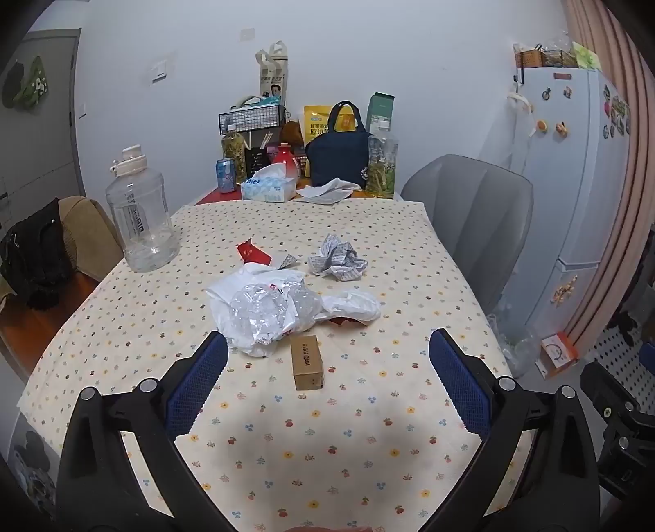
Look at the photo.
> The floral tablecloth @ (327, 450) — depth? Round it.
17cm, roughly.
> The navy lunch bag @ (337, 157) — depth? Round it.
73cm, roughly.
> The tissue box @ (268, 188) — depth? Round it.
64cm, roughly.
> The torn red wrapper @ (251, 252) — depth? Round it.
42cm, roughly.
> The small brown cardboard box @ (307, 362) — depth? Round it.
21cm, roughly.
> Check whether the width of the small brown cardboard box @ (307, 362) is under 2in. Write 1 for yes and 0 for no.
1
